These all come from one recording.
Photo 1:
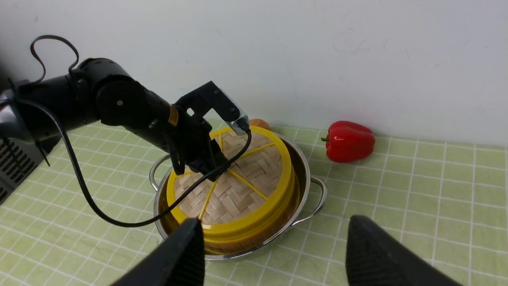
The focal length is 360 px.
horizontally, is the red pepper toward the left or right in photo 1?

right

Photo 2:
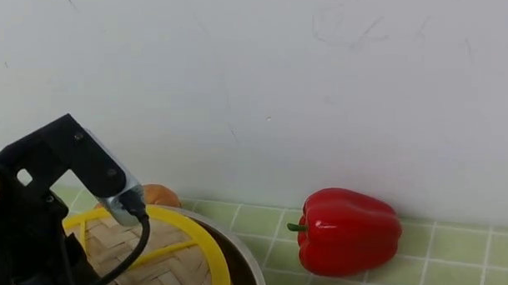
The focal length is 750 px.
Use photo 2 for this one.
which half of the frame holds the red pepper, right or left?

right

